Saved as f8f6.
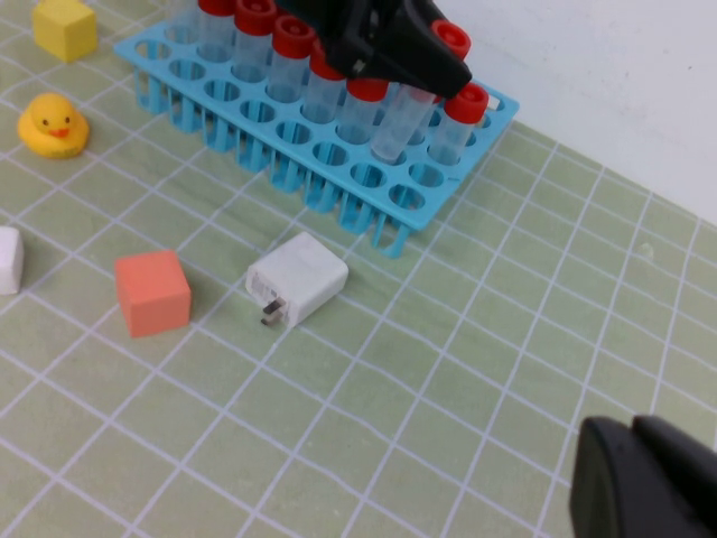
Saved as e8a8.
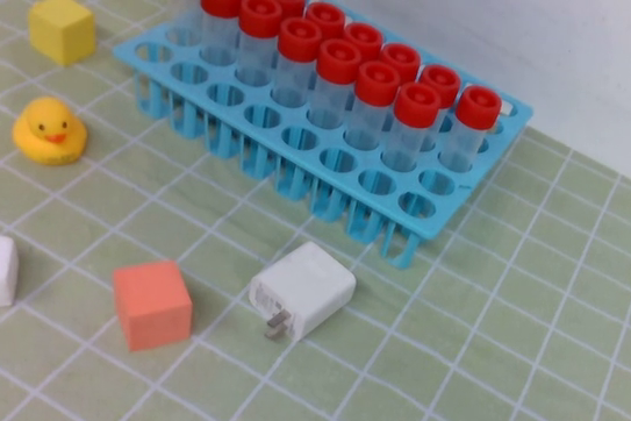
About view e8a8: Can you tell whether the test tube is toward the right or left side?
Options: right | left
right

